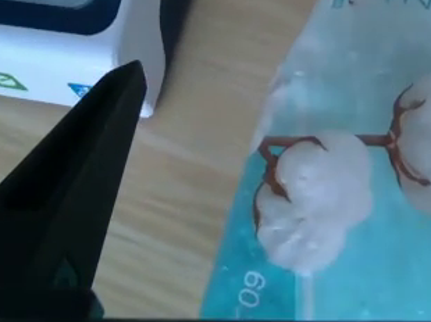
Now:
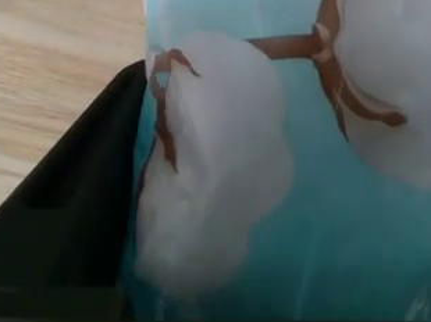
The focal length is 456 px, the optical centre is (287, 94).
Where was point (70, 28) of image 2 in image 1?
[190, 142]
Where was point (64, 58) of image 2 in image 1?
[182, 161]
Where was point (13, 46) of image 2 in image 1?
[150, 149]
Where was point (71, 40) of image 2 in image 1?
[190, 150]
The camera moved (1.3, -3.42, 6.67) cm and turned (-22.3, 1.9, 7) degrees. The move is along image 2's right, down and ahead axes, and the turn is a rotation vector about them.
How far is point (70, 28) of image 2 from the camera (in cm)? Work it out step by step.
In image 1: (190, 142)
Lens distortion: small
Without the rotation = (190, 142) rotated by (22.3, -1.9, -7) degrees = (166, -26)
Parallax in x = 166 - 70 = 96 px
Pixels from centre = 166 - 287 = -121 px
Depth = (focal length * move right - pixels from centre * move ahead) / parallax = (456 * 1.3 - (-121) * 6.67) / 96 = (592.8 - (-807.07)) / 96 = 1399.87 / 96 = 14.6 cm
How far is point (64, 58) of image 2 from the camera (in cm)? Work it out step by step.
In image 1: (182, 161)
Lens distortion: small
Without the rotation = (182, 161) rotated by (22.3, -1.9, -7) degrees = (162, -5)
Parallax in x = 162 - 64 = 98 px
Pixels from centre = 162 - 287 = -125 px
Depth = (focal length * move right - pixels from centre * move ahead) / parallax = (456 * 1.3 - (-125) * 6.67) / 98 = (592.8 - (-833.75)) / 98 = 1426.55 / 98 = 14.6 cm
